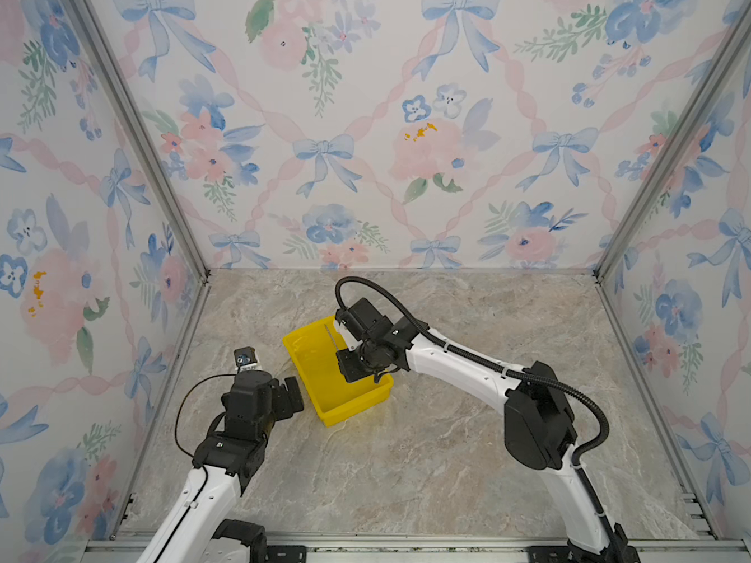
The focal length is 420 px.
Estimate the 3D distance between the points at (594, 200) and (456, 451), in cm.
72.8
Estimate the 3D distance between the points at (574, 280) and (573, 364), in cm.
29.8
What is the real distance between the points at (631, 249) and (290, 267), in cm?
95.6
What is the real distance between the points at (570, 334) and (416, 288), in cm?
42.3
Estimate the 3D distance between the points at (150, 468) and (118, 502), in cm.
10.1
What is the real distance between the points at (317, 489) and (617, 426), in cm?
67.0
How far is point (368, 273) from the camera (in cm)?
122.1
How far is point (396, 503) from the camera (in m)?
0.828
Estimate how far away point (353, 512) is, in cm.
81.9
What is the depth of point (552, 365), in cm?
103.1
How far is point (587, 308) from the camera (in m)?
1.141
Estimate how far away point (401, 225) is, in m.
1.141
